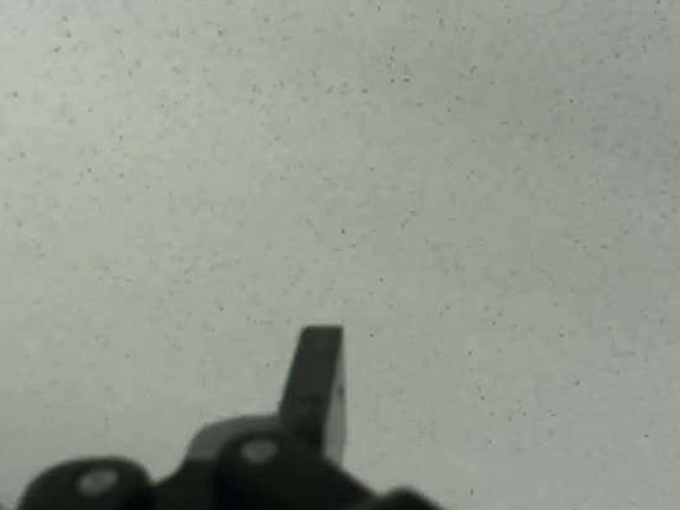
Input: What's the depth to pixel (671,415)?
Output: 20.6 inches
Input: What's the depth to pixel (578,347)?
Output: 20.1 inches
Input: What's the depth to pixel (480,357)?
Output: 20.8 inches
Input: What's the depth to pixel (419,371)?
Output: 21.2 inches
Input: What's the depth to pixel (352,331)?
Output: 21.0 inches
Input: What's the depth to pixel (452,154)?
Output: 18.3 inches
